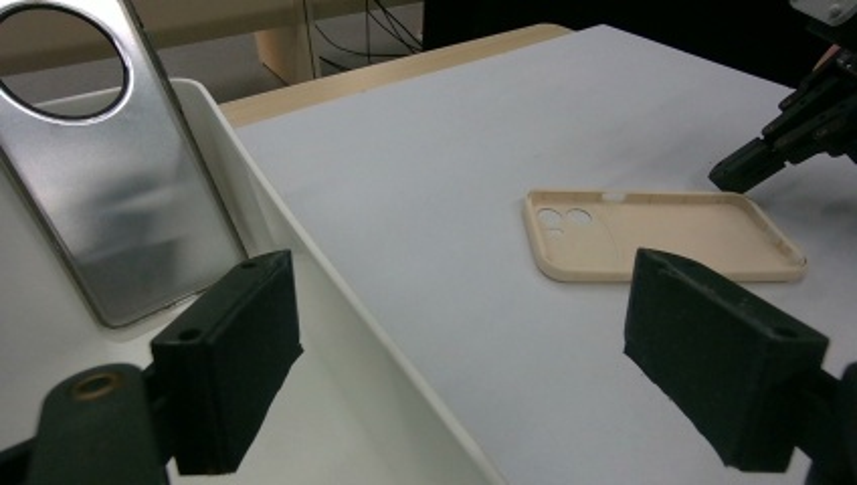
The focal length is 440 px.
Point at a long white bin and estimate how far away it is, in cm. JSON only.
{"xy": [360, 429], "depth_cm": 19.7}
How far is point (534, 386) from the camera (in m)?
0.216
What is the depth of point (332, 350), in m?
0.193
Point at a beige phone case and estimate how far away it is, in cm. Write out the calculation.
Pixel: (591, 227)
Edge pixels: (528, 235), (783, 235)
Apparent size = 783 − 528 = 255 px
Physical size ≈ 17.4 cm
Distance = focal length × physical size / apparent size = 440 × 17.4 / 255 = 30.0 cm
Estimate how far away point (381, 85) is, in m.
0.506
